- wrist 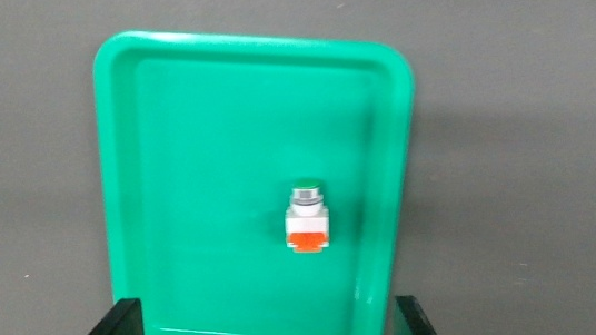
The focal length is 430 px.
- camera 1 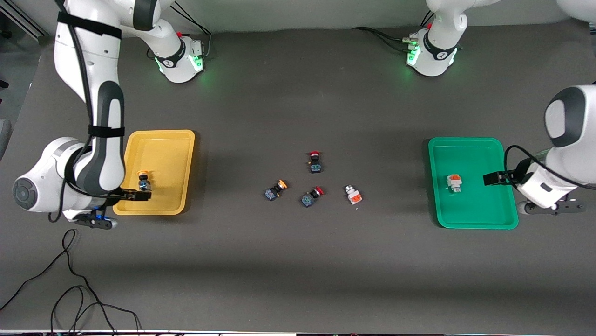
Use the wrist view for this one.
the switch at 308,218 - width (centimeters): 3.7
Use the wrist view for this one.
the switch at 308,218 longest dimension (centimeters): 6.0
